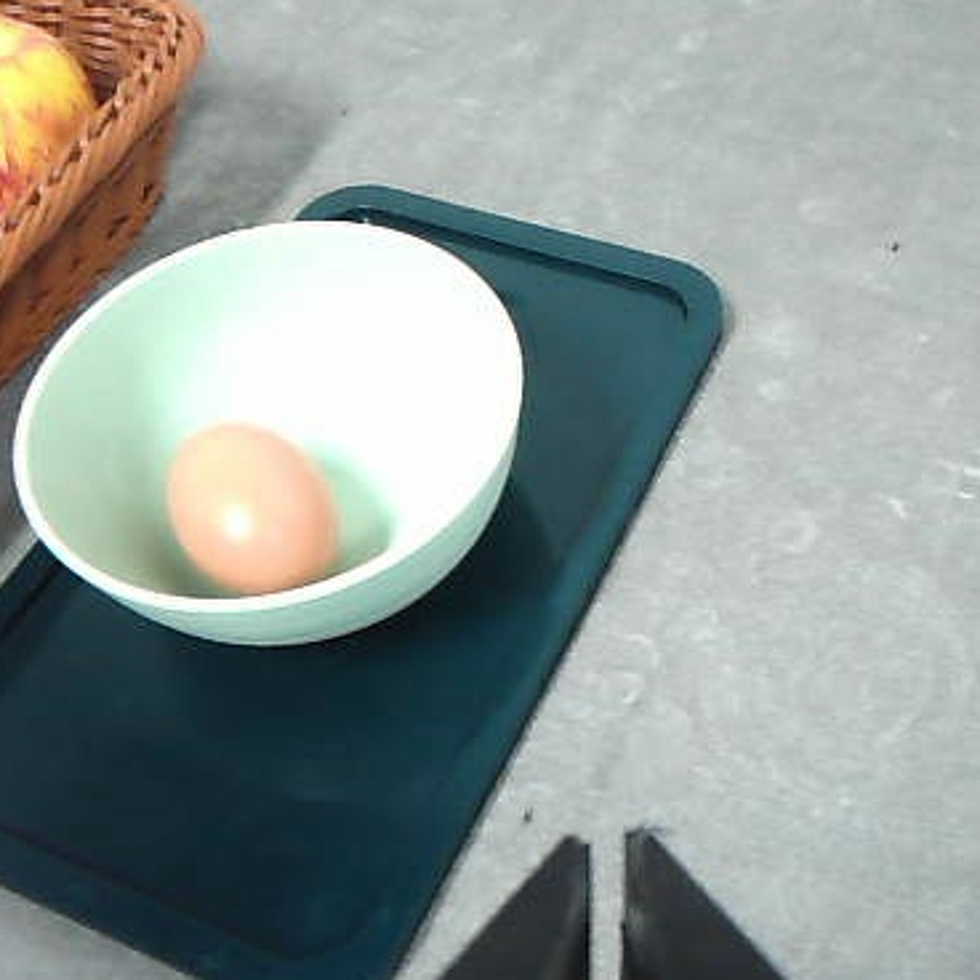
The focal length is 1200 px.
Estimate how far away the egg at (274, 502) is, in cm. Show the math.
Real size ≈ 4.3 cm
Opposite edges: (172, 523), (332, 491)
Apparent size = √((332 − 172)² + (523 − 491)²) = 163 px
Distance from the camera = focal length × real size / apparent size = 1200 × 4.3 / 163 = 31.7 cm
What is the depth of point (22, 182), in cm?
39.0
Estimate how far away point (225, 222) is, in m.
0.454
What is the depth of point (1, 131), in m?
0.385
